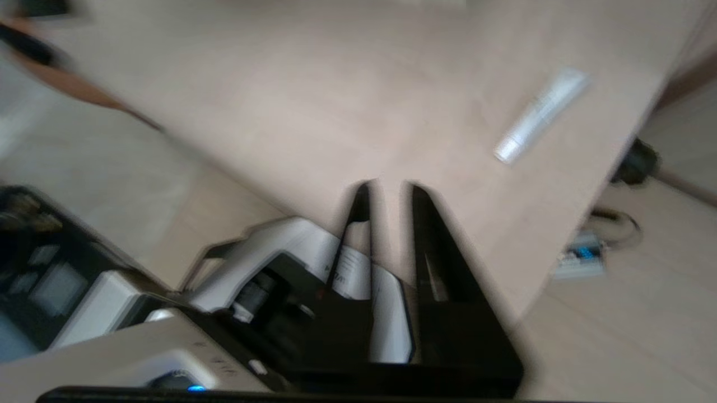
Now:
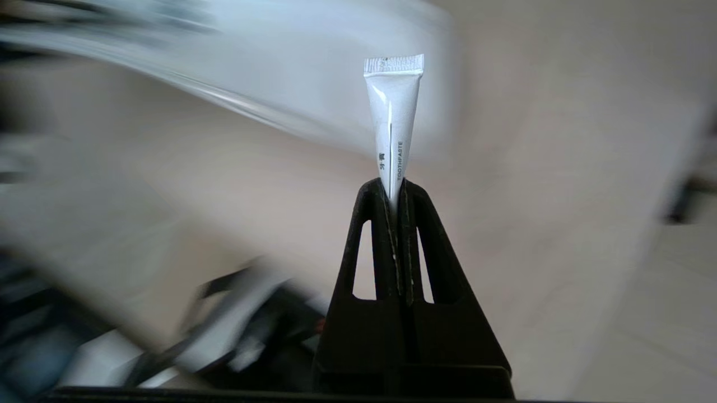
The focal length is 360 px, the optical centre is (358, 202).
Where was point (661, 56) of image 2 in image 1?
[638, 47]
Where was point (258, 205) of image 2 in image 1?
[294, 143]
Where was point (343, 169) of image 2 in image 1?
[368, 119]
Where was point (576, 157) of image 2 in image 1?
[560, 123]
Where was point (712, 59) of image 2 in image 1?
[678, 52]
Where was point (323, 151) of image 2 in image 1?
[353, 103]
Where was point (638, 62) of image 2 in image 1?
[619, 50]
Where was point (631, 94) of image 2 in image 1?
[610, 76]
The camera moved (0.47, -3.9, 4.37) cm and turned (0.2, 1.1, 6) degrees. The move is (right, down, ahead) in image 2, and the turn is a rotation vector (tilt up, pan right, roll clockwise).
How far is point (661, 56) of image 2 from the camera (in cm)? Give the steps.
Same point in image 1: (638, 47)
Lens distortion: small
With the camera's turn undone = (638, 47) rotated by (-0.2, -1.1, -6) degrees = (609, 23)
Shift in x = 609 - 661 = -52 px
Pixels from centre = 609 - 358 = 251 px
Depth = (focal length * move right - pixels from centre * move ahead) / shift = (360 * 0.47 - 251 * 4.37) / (-52) = (169.2 - 1096.87) / (-52) = -927.67 / (-52) = 17.8 cm
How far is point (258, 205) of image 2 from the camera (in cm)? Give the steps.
Same point in image 1: (294, 143)
Lens distortion: small
With the camera's turn undone = (294, 143) rotated by (-0.2, -1.1, -6) degrees = (281, 151)
Shift in y = 151 - 205 = -54 px
Pixels from centre = 151 - 202 = -51 px
Depth = (focal length * move down - pixels from centre * move ahead) / shift = (360 * (-3.9) - (-51) * 4.37) / (-54) = (-1404 - (-222.87)) / (-54) = -1181.13 / (-54) = 21.9 cm
